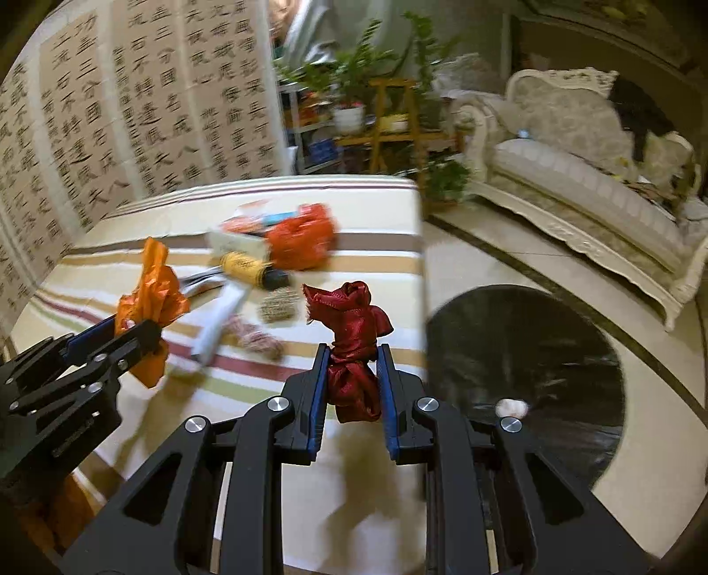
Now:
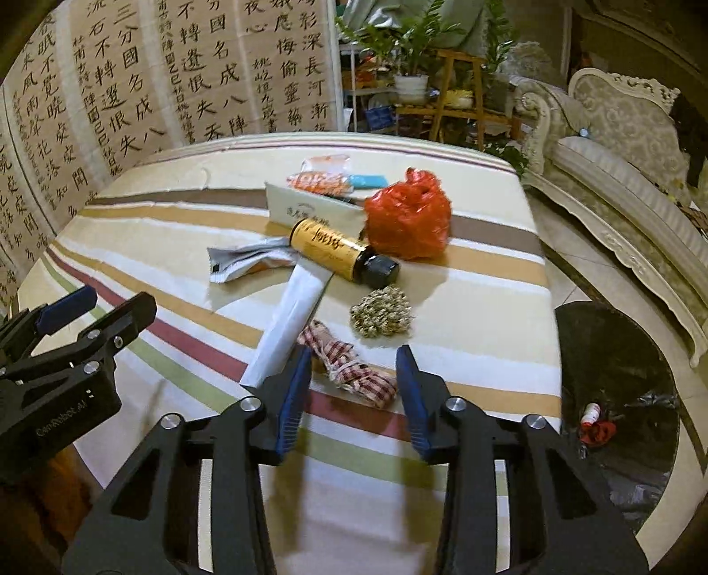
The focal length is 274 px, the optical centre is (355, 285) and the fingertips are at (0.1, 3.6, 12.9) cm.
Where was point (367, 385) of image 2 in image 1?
[259, 346]
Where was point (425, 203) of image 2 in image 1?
[306, 229]
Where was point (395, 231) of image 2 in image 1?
[285, 252]
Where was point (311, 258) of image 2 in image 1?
[237, 278]
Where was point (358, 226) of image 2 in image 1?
[264, 252]
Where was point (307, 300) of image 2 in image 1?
[231, 304]
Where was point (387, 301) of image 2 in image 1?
[277, 298]
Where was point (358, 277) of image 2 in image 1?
[264, 285]
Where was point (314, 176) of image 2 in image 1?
[240, 219]
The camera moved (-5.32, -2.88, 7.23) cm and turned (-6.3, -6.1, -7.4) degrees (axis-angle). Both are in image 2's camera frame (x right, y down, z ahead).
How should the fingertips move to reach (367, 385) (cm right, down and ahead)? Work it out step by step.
Same point in image 1: (259, 346)
Lens distortion: small
With the camera's turn undone = (259, 346) rotated by (6.3, 6.1, 7.4) degrees = (287, 303)
Parallax in y = 303 − 385 = -82 px
Pixels from centre = 303 − 285 = 18 px
Depth = (focal length × move down − pixels from centre × move ahead) ÷ parallax = (274 × (-2.88) − 18 × 7.23) ÷ (-82) = (-789.12 − 130.14) ÷ (-82) = -919.26 ÷ (-82) = 11.2 cm
Right of the camera = (x − centre x) × depth ÷ focal length = (367 − 355) × 11.2 ÷ 274 = 0.5 cm
Down from the camera = (y − centre y) × depth ÷ focal length = (385 − 285) × 11.2 ÷ 274 = 4.1 cm
From the fingertips = (right, down, depth) − fingertips = (0.5, 4.1, 11.2) − (0.1, 3.6, 12.9) = (0.4, 0.5, -1.7) cm
Would the fingertips close on that exact spot? yes
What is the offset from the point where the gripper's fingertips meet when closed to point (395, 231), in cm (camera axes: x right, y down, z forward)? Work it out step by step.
Same point in image 1: (285, 252)
Lens distortion: small
With the camera's turn undone = (285, 252) rotated by (6.3, 6.1, 7.4) degrees = (321, 215)
Parallax in x = 321 − 395 = -74 px
Pixels from centre = 321 − 355 = -34 px
Depth = (focal length × move right − pixels from centre × move ahead) ÷ parallax = (274 × (-5.32) − (-34) × 7.23) ÷ (-74) = (-1457.68 − (-245.82)) ÷ (-74) = -1211.86 ÷ (-74) = 16.4 cm
Right of the camera = (x − centre x) × depth ÷ focal length = (395 − 355) × 16.4 ÷ 274 = 2.4 cm
Down from the camera = (y − centre y) × depth ÷ focal length = (231 − 285) × 16.4 ÷ 274 = -3.2 cm
From the fingertips = (right, down, depth) − fingertips = (2.4, -3.2, 16.4) − (0.1, 3.6, 12.9) = (2.3, -6.8, 3.5) cm
Would the fingertips close on that exact spot? no
